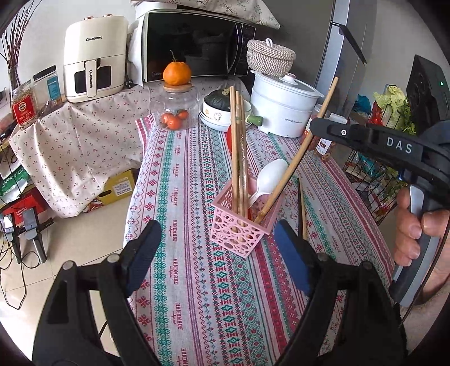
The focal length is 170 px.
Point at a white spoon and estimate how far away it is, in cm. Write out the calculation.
Position in the image: (269, 177)
Opposite edges: (250, 206), (281, 159)
Size in pixels = √((281 - 250)² + (206 - 159)²) = 56 px
Actual size ≈ 7.9 cm
Depth = focal length · actual size / size in pixels = 170 · 7.9 / 56 = 24.0 cm
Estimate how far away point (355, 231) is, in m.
0.30
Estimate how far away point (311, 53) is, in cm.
52.2
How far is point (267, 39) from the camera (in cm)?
44.0
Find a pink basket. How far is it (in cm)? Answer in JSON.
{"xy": [241, 241], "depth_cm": 22.5}
